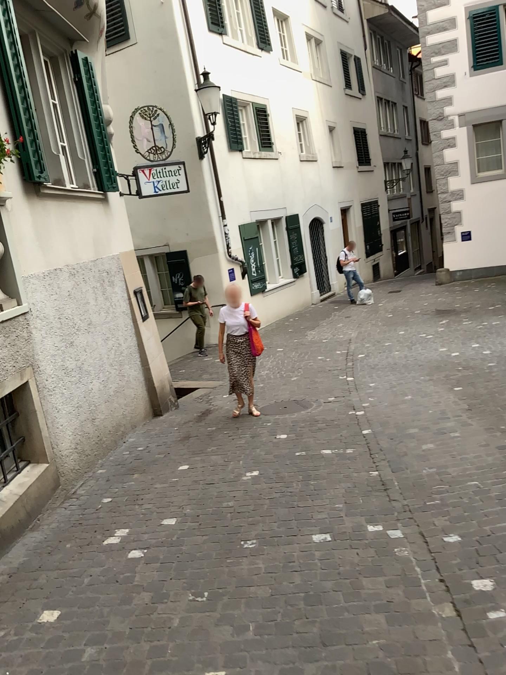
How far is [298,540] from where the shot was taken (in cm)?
336

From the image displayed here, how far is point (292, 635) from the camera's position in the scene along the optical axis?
8.16ft

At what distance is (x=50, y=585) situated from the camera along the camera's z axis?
314 cm

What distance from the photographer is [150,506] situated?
164 inches

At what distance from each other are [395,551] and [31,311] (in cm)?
322

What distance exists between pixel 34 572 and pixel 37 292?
2300 mm

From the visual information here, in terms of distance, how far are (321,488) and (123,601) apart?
1746 mm

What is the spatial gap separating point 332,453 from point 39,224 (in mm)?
3200

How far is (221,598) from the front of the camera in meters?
2.82

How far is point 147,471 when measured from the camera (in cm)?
499

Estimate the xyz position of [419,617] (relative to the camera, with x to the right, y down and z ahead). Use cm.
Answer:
(74, 126, 252)

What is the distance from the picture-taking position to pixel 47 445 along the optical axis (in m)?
4.46

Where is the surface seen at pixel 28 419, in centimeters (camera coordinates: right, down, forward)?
(-176, 65, 439)

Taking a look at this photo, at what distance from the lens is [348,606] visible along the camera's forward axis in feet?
8.69

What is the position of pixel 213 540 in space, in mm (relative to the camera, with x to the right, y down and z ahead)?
(-250, 1266, 3477)

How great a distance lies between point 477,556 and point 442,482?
1.02m

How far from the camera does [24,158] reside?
453 centimetres
